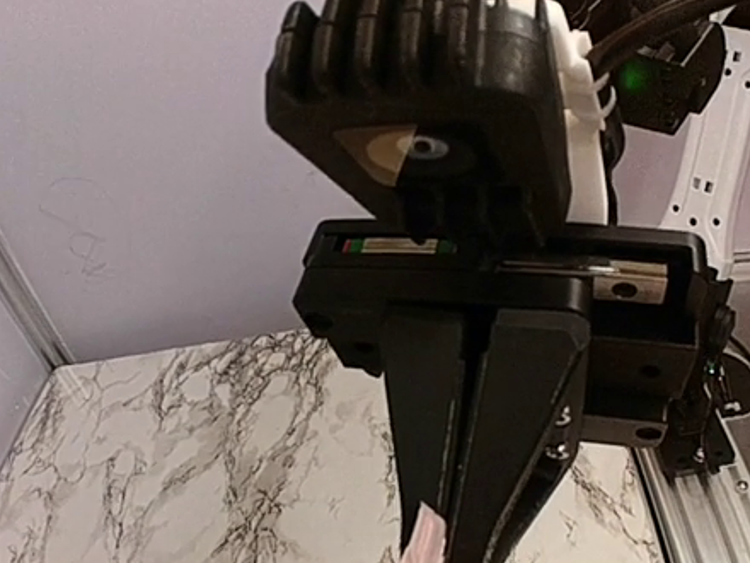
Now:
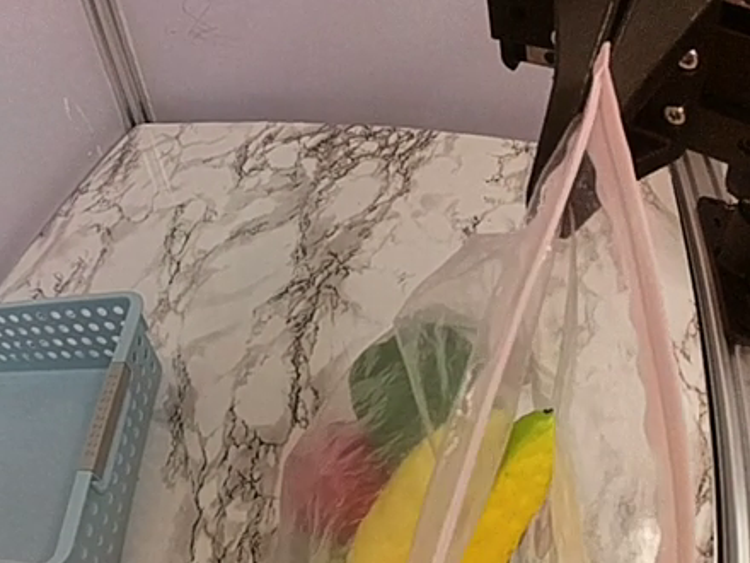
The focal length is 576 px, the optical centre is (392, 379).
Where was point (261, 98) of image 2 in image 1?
[166, 323]
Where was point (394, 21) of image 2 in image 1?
[271, 225]
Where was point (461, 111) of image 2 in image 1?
hidden
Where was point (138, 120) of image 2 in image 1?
[56, 361]
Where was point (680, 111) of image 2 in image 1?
moved
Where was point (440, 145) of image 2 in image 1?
hidden
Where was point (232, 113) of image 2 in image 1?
[143, 341]
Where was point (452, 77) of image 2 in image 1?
hidden
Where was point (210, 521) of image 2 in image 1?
out of view
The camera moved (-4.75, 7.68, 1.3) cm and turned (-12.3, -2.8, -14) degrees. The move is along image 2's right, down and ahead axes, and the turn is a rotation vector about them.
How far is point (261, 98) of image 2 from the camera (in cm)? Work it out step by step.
In image 1: (166, 323)
Lens distortion: too large to triangulate
Depth ≈ 68.1 cm
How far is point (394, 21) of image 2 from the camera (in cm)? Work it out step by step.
In image 1: (271, 225)
Lens distortion: too large to triangulate
Depth ≈ 56.3 cm
